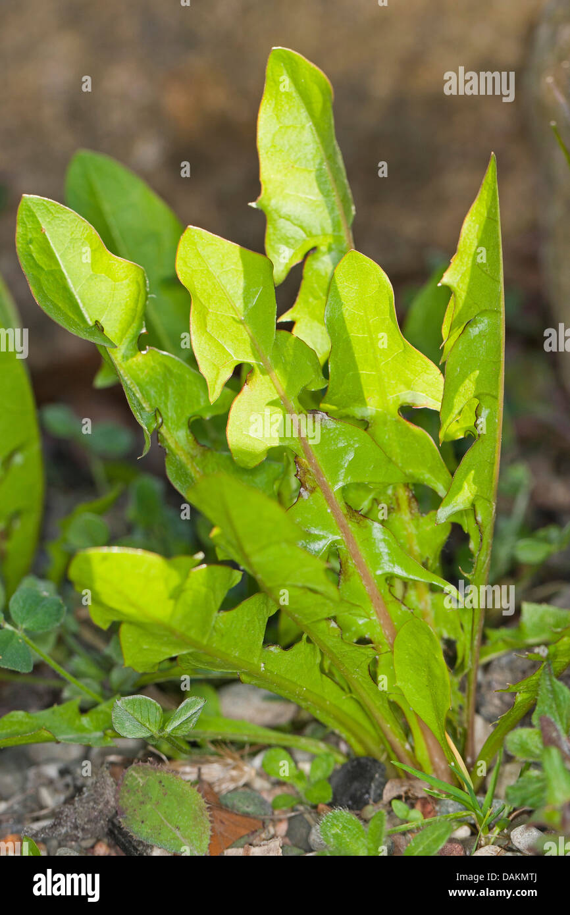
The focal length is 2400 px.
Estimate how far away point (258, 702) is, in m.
0.618
